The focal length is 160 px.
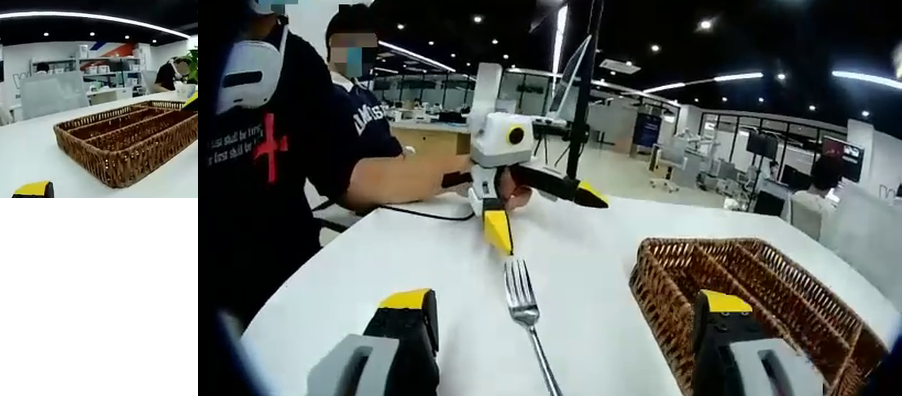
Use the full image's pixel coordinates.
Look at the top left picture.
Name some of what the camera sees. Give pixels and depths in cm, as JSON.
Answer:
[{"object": "wicker basket", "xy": [145, 152], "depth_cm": 20.3}]

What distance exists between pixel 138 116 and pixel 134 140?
126mm

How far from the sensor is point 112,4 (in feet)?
10.103

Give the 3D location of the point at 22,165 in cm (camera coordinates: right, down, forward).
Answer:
(-16.8, 13.0, 29.4)

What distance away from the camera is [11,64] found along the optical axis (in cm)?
399.5

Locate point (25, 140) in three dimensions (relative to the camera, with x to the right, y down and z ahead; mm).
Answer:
(-247, 125, 484)

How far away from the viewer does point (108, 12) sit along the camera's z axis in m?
3.459

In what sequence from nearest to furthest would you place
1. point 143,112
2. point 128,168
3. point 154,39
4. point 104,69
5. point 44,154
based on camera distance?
1. point 128,168
2. point 44,154
3. point 143,112
4. point 104,69
5. point 154,39

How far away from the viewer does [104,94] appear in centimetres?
323.3

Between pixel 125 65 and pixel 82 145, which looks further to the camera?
pixel 125 65

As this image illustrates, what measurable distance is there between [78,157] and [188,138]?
0.678 feet

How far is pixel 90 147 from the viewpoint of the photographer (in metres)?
0.218

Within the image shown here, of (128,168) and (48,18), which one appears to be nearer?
(128,168)

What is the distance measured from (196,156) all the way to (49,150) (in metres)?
0.318

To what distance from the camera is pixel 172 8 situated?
3080 millimetres

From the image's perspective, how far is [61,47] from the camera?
460.9cm

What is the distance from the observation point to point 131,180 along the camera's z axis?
0.192 m

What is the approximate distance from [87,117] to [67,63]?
167.33 inches
